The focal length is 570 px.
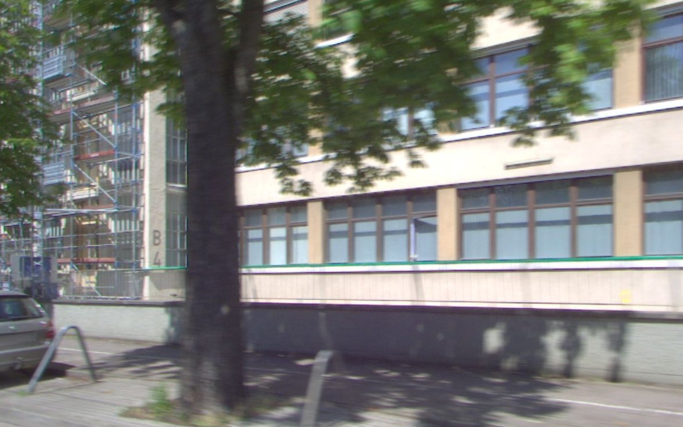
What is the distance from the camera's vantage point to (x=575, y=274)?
16438 millimetres

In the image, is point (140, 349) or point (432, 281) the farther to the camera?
point (432, 281)

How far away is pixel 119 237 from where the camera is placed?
25.3 m

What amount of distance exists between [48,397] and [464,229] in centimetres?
1431

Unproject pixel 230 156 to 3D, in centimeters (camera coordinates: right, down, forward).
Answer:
(-120, -58, 659)

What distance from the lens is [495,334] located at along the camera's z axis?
8.54 metres

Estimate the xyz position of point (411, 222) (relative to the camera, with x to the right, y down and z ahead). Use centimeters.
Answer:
(253, 32, 2047)

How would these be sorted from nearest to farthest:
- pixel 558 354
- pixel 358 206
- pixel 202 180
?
1. pixel 202 180
2. pixel 558 354
3. pixel 358 206

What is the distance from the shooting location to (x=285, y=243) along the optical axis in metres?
24.4

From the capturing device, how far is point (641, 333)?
7275 millimetres

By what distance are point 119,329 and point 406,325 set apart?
8273mm

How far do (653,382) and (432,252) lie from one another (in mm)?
13067

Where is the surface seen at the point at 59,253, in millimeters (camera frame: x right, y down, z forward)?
(-13000, 1879, 28116)

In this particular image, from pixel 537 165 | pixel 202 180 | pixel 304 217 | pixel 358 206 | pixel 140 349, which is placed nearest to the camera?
pixel 202 180

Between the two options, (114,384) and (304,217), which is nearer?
(114,384)

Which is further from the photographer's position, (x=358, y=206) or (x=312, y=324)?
(x=358, y=206)

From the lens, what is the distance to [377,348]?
9843 mm

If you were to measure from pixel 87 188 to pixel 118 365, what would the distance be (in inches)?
751

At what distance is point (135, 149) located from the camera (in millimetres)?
23846

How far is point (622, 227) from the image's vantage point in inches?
623

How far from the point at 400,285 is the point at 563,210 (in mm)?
6101

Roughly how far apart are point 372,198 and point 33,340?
13.9 m

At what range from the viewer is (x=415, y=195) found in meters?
20.4
